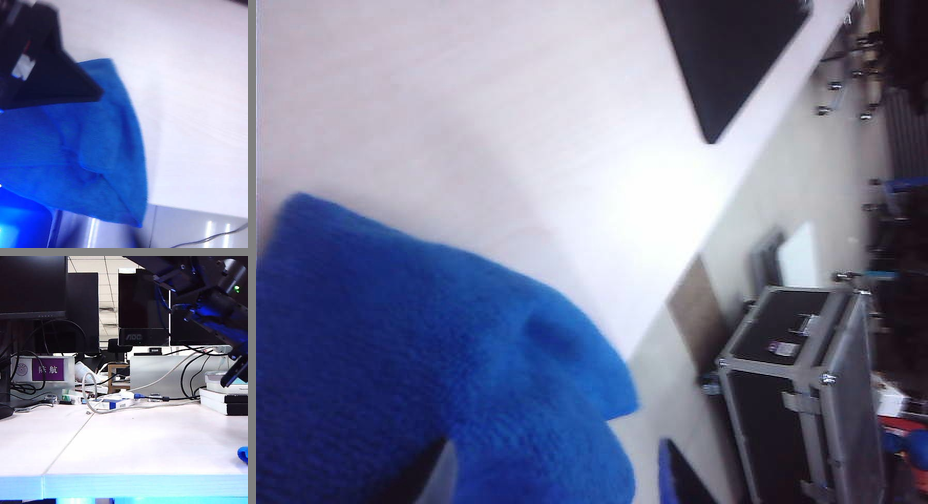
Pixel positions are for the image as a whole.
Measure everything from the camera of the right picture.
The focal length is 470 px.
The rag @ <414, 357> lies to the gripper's left.
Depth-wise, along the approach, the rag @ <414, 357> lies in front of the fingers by 0.029 m.
